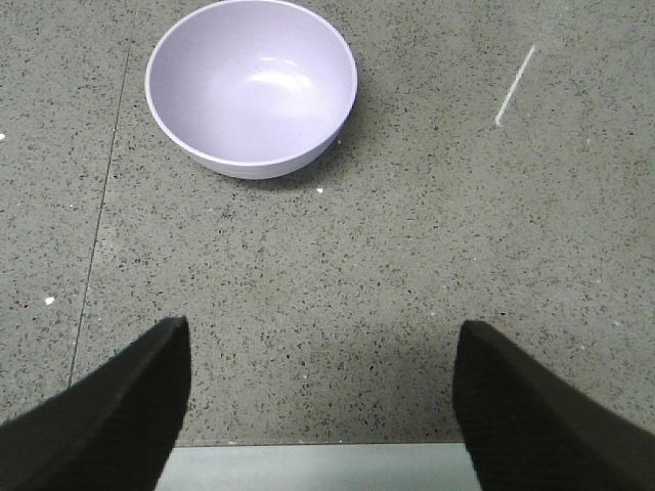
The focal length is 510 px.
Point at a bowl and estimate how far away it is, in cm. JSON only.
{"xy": [251, 79], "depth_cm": 37.4}
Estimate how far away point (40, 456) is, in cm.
6.4
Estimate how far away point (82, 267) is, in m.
0.33
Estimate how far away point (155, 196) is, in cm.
34.9
